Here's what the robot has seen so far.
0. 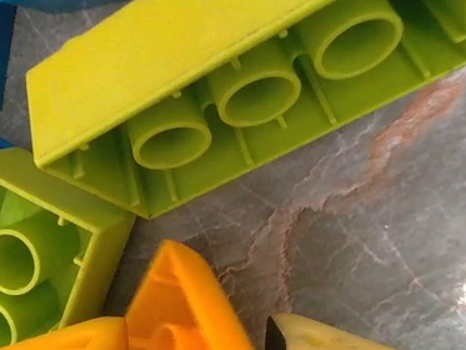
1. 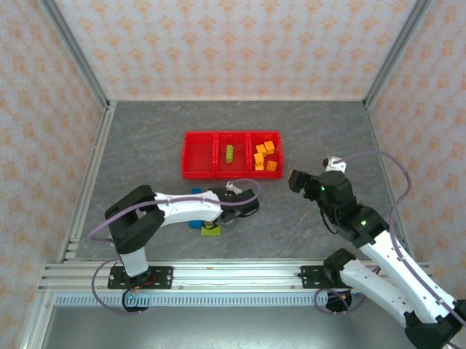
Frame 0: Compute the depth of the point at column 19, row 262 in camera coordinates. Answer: 3.8 inches
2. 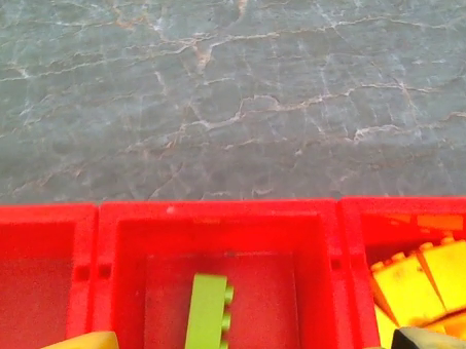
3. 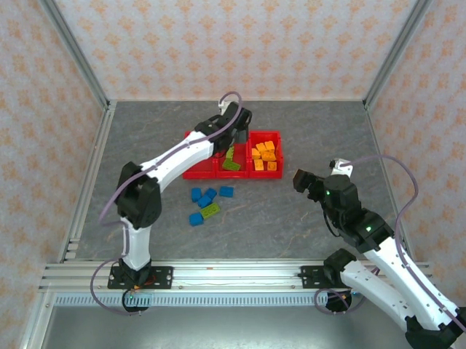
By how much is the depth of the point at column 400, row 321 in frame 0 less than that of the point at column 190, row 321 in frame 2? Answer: 4.8 inches
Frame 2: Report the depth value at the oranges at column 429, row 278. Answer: 9.4 inches
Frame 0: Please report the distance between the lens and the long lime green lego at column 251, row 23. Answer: 2.4 inches
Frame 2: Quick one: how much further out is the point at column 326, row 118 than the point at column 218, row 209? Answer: 4.6 inches
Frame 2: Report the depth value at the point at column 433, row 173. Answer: 11.9 inches
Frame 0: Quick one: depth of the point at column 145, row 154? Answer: 3.2 inches
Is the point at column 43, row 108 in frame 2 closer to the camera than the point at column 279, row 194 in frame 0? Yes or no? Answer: no
